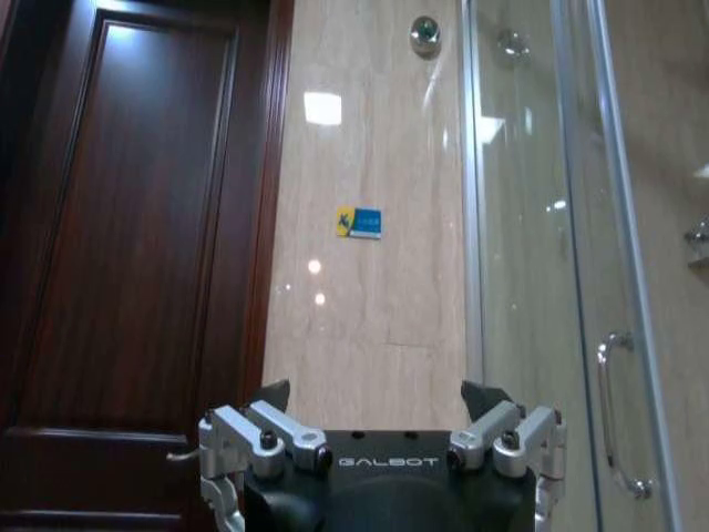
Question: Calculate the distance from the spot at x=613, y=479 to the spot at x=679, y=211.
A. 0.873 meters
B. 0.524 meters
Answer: A

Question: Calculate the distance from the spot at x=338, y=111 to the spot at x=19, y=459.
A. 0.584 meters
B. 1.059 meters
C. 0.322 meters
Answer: B

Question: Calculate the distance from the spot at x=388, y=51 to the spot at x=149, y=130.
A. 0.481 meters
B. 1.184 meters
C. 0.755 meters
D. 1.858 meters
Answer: C

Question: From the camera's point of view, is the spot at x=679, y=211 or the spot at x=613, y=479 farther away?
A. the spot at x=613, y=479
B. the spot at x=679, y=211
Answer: B

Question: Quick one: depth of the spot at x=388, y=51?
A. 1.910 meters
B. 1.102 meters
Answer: B

